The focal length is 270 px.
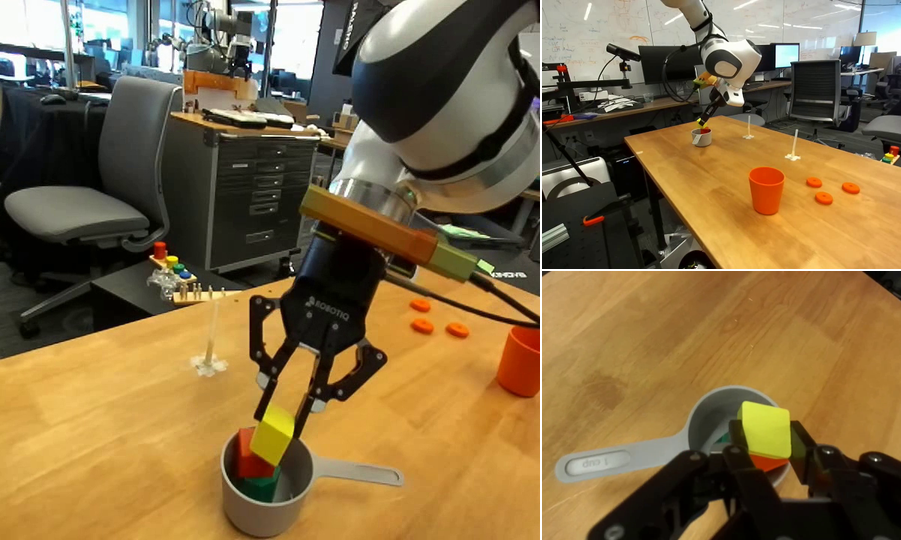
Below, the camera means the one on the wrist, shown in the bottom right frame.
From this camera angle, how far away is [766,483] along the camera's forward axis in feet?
0.31

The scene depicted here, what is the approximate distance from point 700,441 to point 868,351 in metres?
0.26

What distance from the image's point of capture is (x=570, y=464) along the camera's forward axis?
17.7cm

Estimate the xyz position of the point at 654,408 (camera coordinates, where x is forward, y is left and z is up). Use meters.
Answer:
(0.260, 0.064, -0.003)

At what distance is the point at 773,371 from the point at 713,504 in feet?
0.51

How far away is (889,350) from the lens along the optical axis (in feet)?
1.21

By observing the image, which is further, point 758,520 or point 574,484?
point 574,484

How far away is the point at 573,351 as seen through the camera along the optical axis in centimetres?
25.8

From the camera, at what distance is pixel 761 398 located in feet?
0.75

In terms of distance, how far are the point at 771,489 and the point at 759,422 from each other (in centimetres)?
7.2

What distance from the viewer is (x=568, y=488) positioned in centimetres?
21.9

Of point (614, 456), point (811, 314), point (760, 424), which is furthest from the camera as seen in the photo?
point (811, 314)

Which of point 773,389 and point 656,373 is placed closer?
point 656,373

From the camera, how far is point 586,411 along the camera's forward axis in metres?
0.24

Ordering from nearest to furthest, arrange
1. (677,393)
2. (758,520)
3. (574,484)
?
(758,520) → (574,484) → (677,393)

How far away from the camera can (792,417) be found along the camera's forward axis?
0.30m

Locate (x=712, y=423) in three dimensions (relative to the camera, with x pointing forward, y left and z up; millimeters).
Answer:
(253, 9, -17)

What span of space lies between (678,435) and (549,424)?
0.398 ft

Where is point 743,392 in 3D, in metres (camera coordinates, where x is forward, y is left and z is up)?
(0.226, -0.018, 0.011)

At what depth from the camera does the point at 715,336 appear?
1.003 ft

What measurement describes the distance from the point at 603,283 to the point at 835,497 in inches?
11.98

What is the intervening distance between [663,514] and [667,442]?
0.11 meters

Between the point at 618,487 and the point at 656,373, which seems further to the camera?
the point at 656,373
